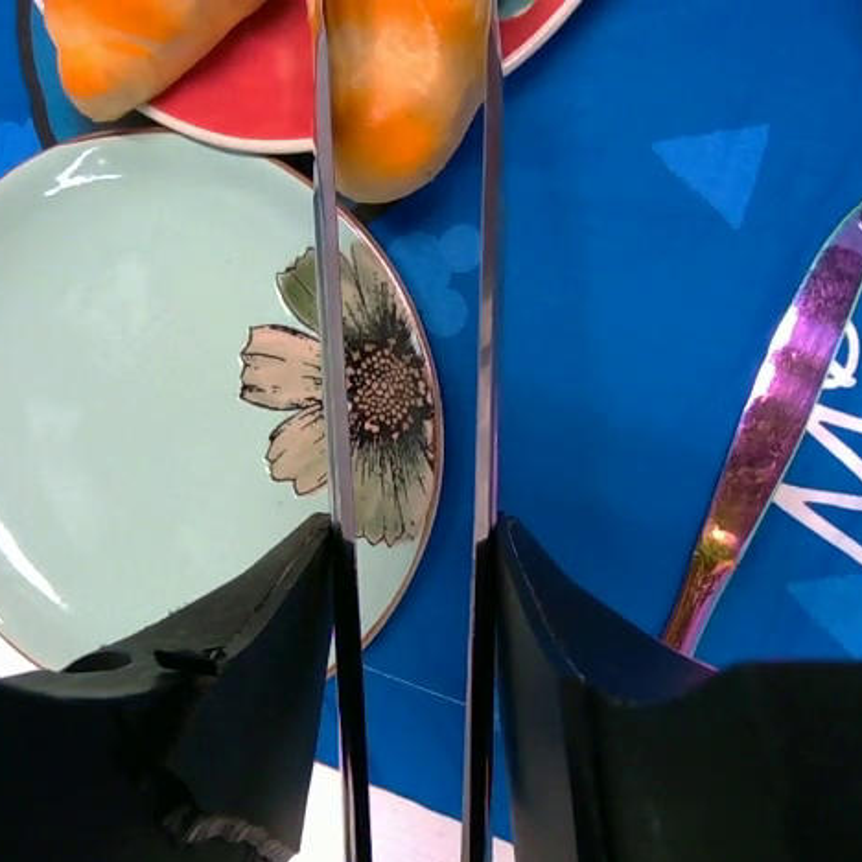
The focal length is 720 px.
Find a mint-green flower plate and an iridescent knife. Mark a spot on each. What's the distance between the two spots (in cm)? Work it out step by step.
Mint-green flower plate: pixel (98, 369), depth: about 25.8 cm
Iridescent knife: pixel (778, 424), depth: about 22.1 cm
Gap in the image plane: about 22.8 cm
Depth gap = 25.8 - 22.1 = 3.7 cm
Distance = sqrt(gap in the image plane^2 + depth gap^2) = sqrt(22.8^2 + 3.7^2) = 23.1 cm
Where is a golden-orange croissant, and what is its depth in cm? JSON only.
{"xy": [406, 83], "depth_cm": 17.6}
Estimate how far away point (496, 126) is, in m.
0.211
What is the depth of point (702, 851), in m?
0.038
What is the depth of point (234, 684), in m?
0.077
